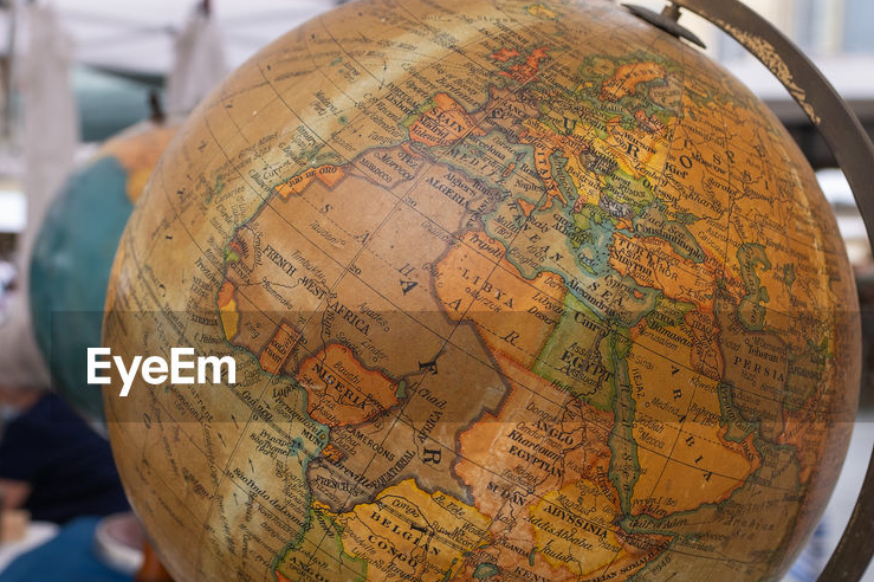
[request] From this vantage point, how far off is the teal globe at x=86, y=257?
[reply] 38.7 inches
